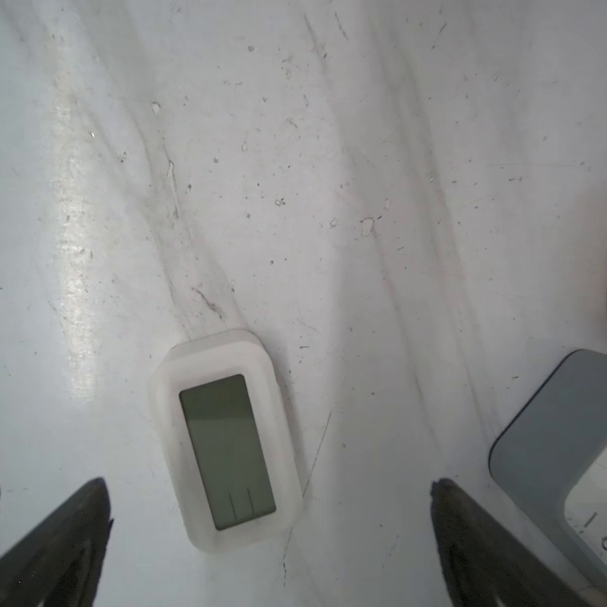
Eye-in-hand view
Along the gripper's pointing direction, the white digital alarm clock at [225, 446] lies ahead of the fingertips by 4.1cm.
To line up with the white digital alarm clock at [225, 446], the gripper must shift left.
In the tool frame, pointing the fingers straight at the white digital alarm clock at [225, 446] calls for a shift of 2.0cm left and 2.8cm down.
